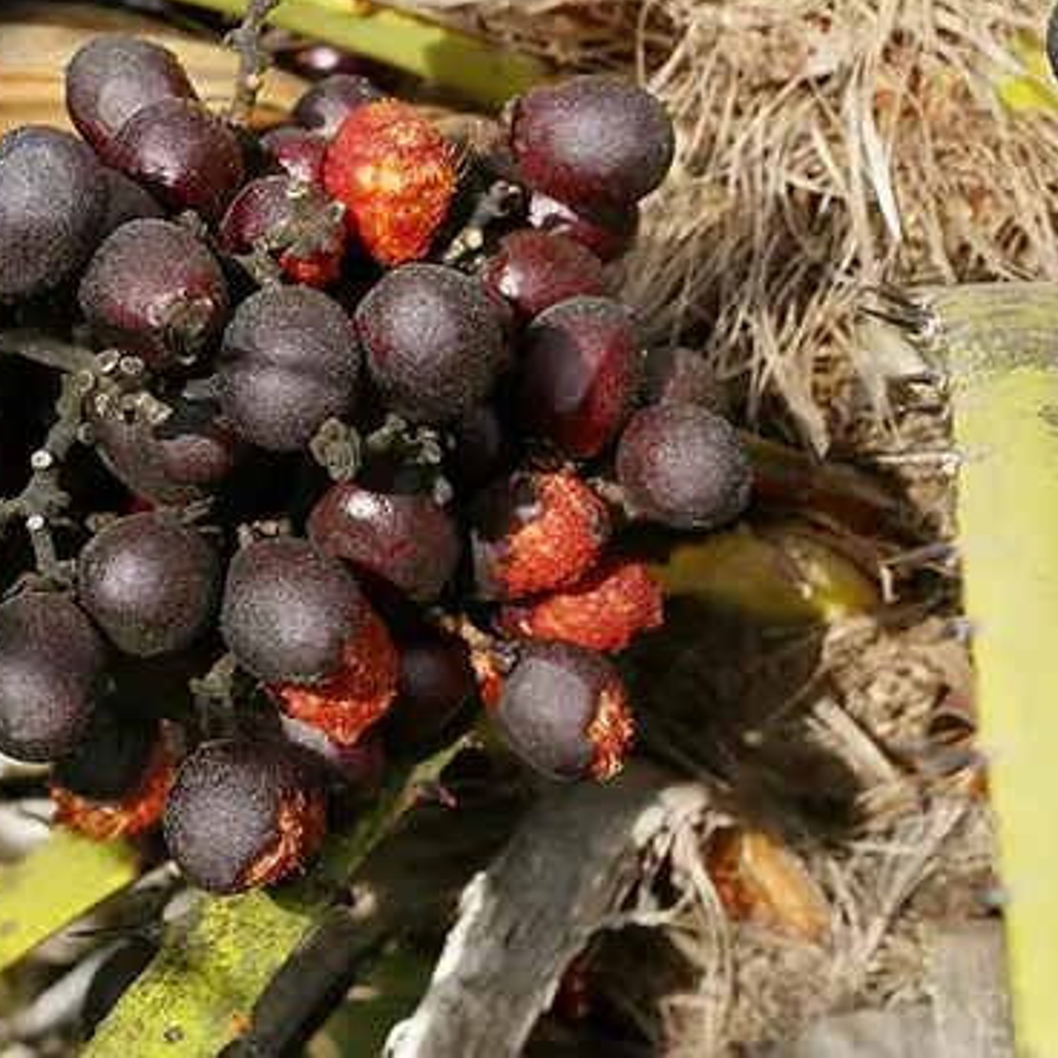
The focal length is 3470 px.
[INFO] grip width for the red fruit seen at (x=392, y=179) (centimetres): 1.3
